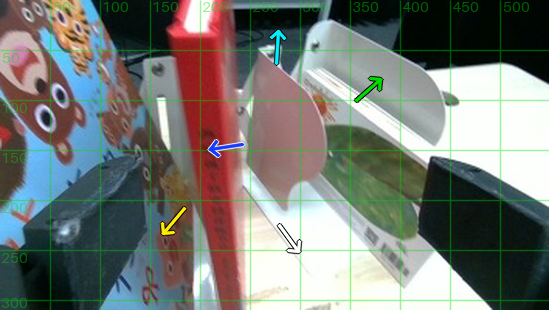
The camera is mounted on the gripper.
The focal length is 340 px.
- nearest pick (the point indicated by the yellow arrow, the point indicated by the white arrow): point indicated by the yellow arrow
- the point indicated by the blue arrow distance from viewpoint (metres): 0.10
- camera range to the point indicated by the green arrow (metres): 0.27
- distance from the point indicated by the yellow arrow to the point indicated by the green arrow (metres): 0.20
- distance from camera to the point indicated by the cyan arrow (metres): 2.47
